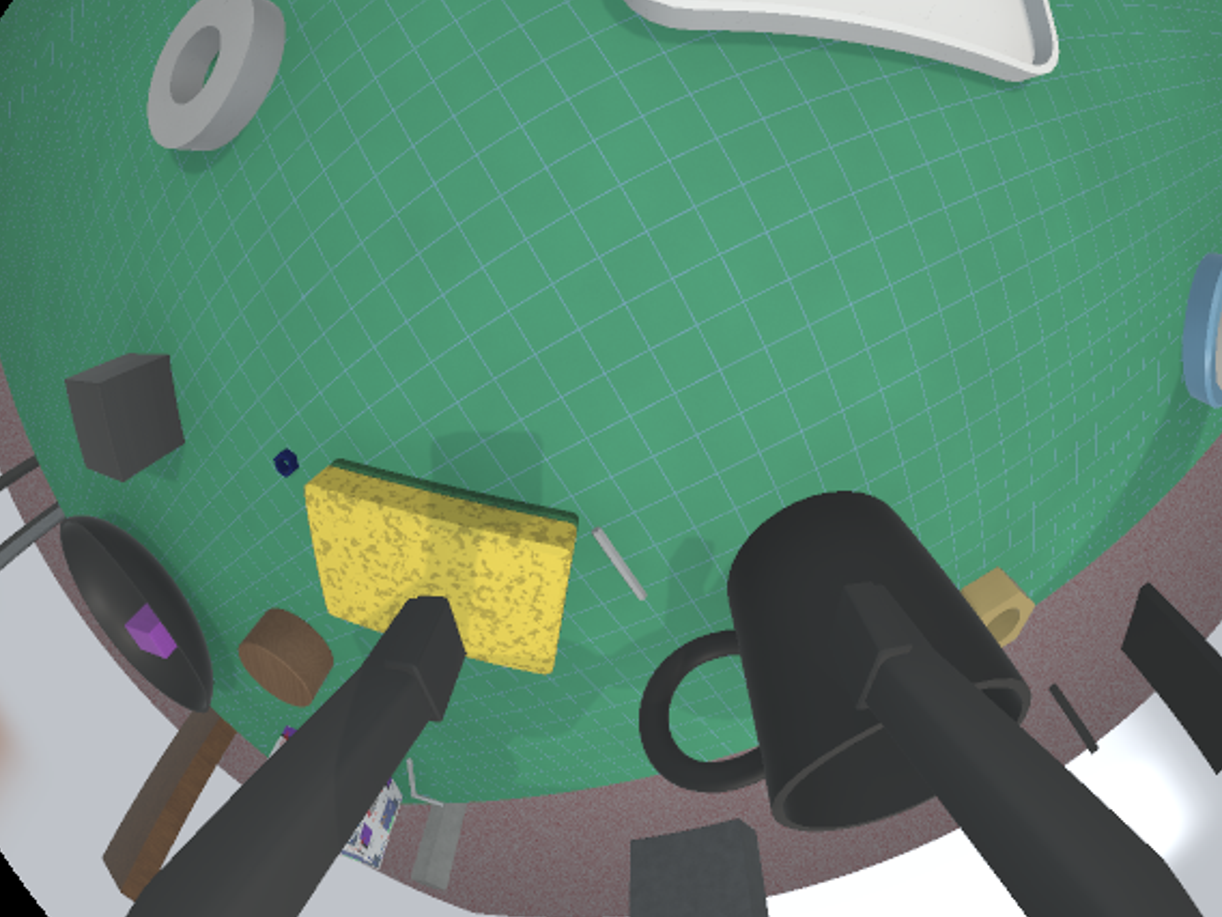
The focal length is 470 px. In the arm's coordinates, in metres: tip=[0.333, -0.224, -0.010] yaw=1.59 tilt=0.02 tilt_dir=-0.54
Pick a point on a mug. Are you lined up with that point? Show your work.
Mug: at (803, 674)
Where the gripper would land: (644, 456)
Offset right in the image ≈ 0.038 m
Offset up in the image ≈ -0.031 m
Image right, in the arm's axes = (cos(yaw), sin(yaw)) = (cos(1.59), sin(1.59)) = (-0.019, 1.000)
Image up, in the arm's axes = (-sin(yaw), cos(yaw)) = (-1.000, -0.019)
Move = offset right * image right + offset up * image up = 0.038 * (-0.019, 1.000) + (-0.031) * (-1.000, -0.019) = (0.030, 0.039) m
Target = tip + move = (0.333, -0.224) + (0.030, 0.039) = (0.363, -0.185) m
Distance to move = sqrt(0.030^2 + 0.039^2) = 0.049 m
Lined up (within 0.02 m)? 0.049 >= 0.02, so no
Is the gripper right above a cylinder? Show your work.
Cylinder: at (287, 657)
Where the gripper would land: (644, 456)
Offset right in the image ≈ -0.175 m
Offset up in the image ≈ -0.093 m
Image right, in the arm's axes = (cos(yaw), sin(yaw)) = (cos(1.59), sin(1.59)) = (-0.019, 1.000)
Image up, in the arm's axes = (-sin(yaw), cos(yaw)) = (-1.000, -0.019)
Move = offset right * image right + offset up * image up = -0.175 * (-0.019, 1.000) + (-0.093) * (-1.000, -0.019) = (0.096, -0.173) m
Target = tip + move = (0.333, -0.224) + (0.096, -0.173) = (0.429, -0.397) m
Distance to move = sqrt(0.096^2 + (-0.173)^2) = 0.198 m
Lined up (within 0.02 m)? 0.198 >= 0.02, so no
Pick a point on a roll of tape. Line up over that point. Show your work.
Roll of tape: at (242, 89)
Where the gripper would land: (644, 456)
Offset right in the image ≈ -0.132 m
Offset up in the image ≈ 0.145 m
Image right, in the arm's axes = (cos(yaw), sin(yaw)) = (cos(1.59), sin(1.59)) = (-0.019, 1.000)
Image up, in the arm's axes = (-sin(yaw), cos(yaw)) = (-1.000, -0.019)
Move = offset right * image right + offset up * image up = -0.132 * (-0.019, 1.000) + 0.145 * (-1.000, -0.019) = (-0.142, -0.135) m
Target = tip + move = (0.333, -0.224) + (-0.142, -0.135) = (0.191, -0.359) m
Distance to move = sqrt((-0.142)^2 + (-0.135)^2) = 0.196 m
Lined up before the move (within 0.02 m)? 0.196 >= 0.02, so no
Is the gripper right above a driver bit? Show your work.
Driver bit: at (618, 562)
Where the gripper would land: (644, 456)
Offset right in the image ≈ -0.011 m
Offset up in the image ≈ -0.040 m
Image right, in the arm's axes = (cos(yaw), sin(yaw)) = (cos(1.59), sin(1.59)) = (-0.019, 1.000)
Image up, in the arm's axes = (-sin(yaw), cos(yaw)) = (-1.000, -0.019)
Move = offset right * image right + offset up * image up = -0.011 * (-0.019, 1.000) + (-0.040) * (-1.000, -0.019) = (0.040, -0.010) m
Target = tip + move = (0.333, -0.224) + (0.040, -0.010) = (0.373, -0.234) m
Distance to move = sqrt(0.040^2 + (-0.010)^2) = 0.041 m
Lined up (within 0.02 m)? 0.041 >= 0.02, so no
